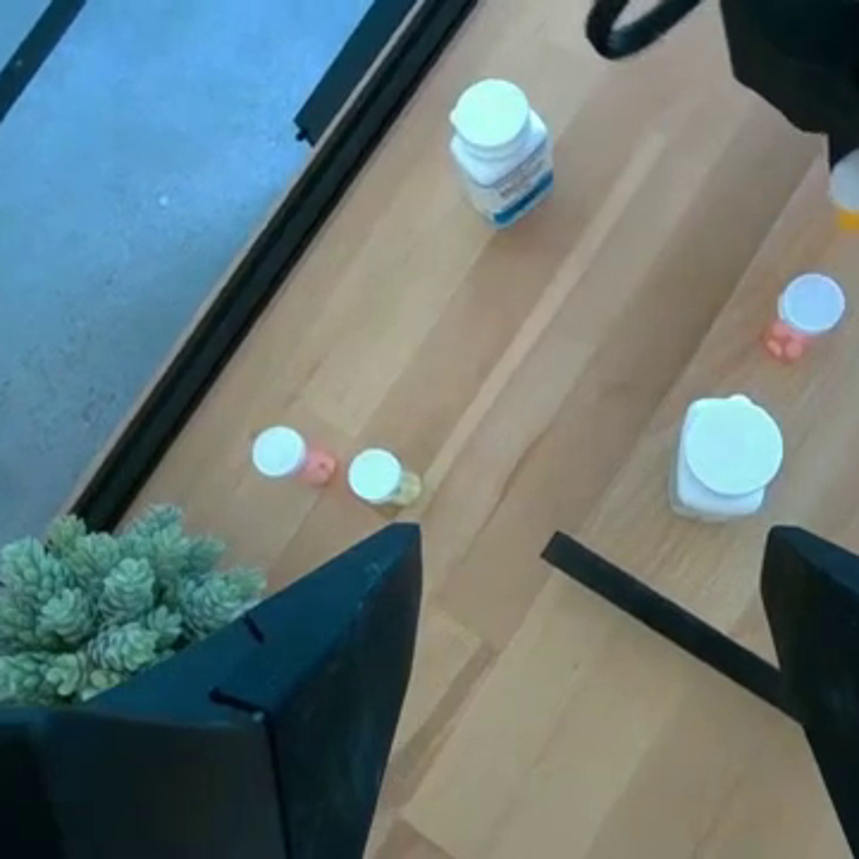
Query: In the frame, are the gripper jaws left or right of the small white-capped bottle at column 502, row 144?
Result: Right
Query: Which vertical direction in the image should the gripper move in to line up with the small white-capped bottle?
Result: Up
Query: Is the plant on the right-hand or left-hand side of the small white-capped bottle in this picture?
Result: Left
